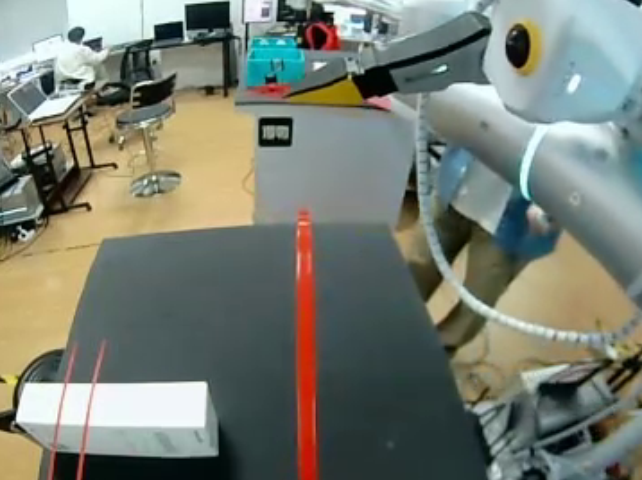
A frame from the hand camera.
[INFO] shallower of pixel x=79, y=215 and pixel x=192, y=470: pixel x=192, y=470
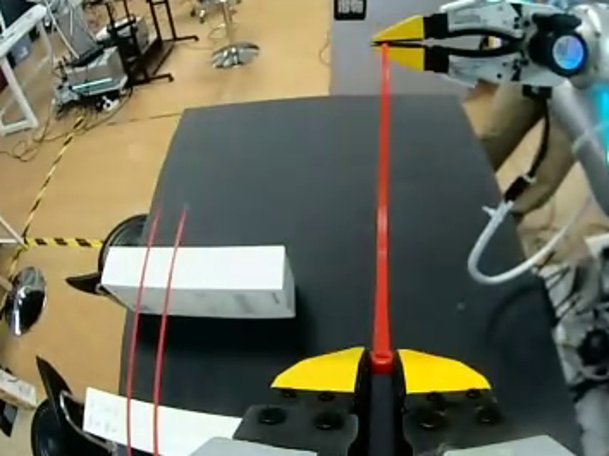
[INFO] shallower of pixel x=93, y=131 and the black tabletop at x=308, y=166: the black tabletop at x=308, y=166
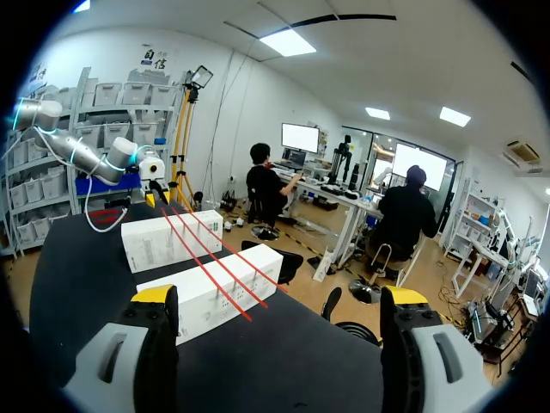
[INFO] shallower of the blocks at x=215, y=293 and pixel x=339, y=114: the blocks at x=215, y=293
